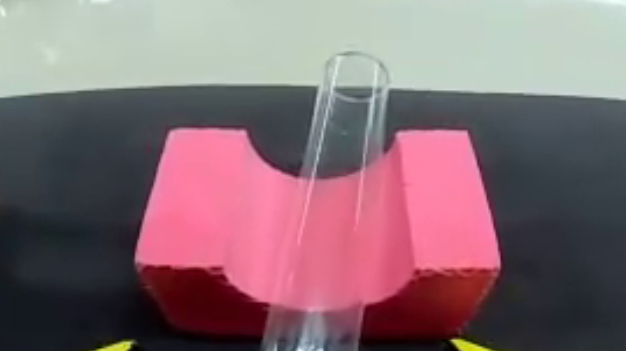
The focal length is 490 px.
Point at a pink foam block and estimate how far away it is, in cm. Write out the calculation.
Position in the image: (222, 208)
Edge pixels: (140, 234), (494, 234)
Size in the image = 494 - 140 = 354 px
Actual size ~ 8.0 cm
Distance = focal length * actual size / size in the image = 490 * 8.0 / 354 = 11.1 cm
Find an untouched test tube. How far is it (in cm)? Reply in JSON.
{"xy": [329, 238], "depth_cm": 11.8}
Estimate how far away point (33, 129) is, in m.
0.191
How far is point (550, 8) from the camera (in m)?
1.964
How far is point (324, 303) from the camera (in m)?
0.109
